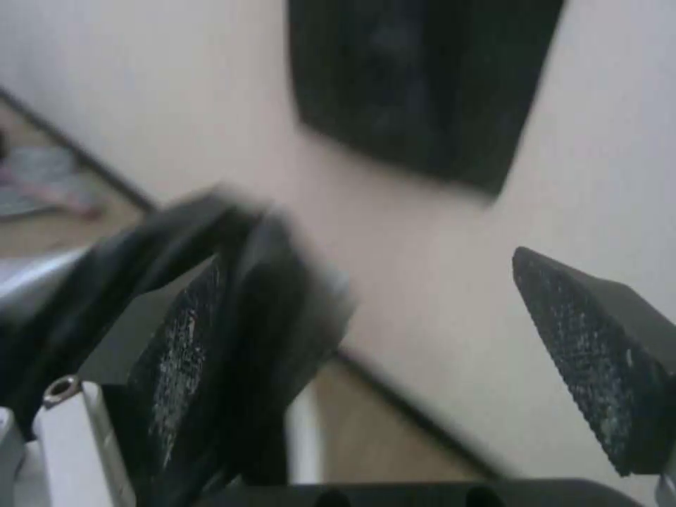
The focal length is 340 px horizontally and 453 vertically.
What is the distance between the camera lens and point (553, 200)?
0.381 metres

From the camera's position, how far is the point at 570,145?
1.137ft

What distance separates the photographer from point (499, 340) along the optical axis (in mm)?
517

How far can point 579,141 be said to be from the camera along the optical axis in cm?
34.1

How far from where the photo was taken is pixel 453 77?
0.362 m

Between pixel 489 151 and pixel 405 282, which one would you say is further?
pixel 405 282

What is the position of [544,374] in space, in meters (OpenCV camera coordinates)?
(0.300, 0.133, 0.499)

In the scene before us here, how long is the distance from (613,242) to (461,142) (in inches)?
7.11

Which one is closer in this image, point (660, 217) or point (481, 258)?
point (660, 217)

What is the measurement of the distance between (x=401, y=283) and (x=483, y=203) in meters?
0.187

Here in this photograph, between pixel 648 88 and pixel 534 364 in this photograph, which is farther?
pixel 534 364

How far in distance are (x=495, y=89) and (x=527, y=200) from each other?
4.29 inches

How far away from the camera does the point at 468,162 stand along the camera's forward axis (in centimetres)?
40.4

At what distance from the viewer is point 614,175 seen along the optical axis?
33.8 centimetres

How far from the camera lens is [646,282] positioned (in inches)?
14.44

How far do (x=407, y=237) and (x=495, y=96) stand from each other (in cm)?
21.0

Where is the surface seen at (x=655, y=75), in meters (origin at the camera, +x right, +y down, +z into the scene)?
(0.268, -0.114, 0.289)

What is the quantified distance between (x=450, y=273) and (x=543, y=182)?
0.167 meters

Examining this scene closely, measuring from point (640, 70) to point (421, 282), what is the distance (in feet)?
1.069

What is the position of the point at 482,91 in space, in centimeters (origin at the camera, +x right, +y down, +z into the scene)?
(15.0, -12.8, 35.9)

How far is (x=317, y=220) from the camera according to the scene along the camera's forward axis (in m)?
0.628
